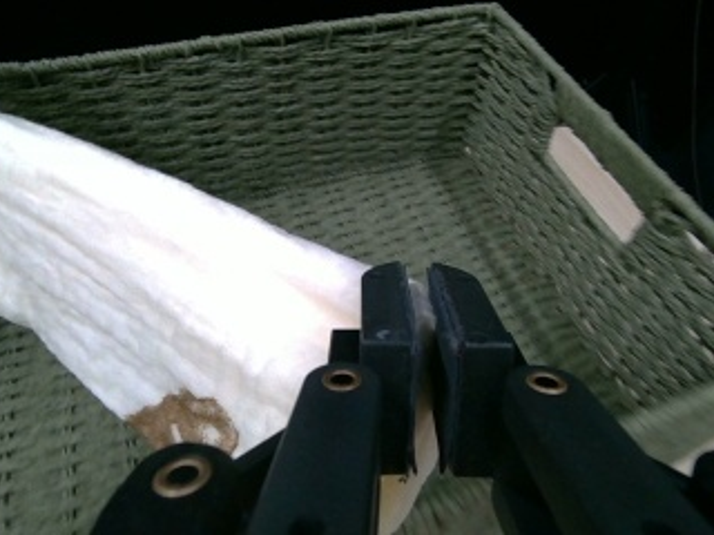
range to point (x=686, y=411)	6 in
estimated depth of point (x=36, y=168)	5 in
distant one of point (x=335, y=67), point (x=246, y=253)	Point (x=335, y=67)
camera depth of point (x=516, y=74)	12 in
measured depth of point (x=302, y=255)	5 in
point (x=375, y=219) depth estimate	14 in
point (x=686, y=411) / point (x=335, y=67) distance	10 in
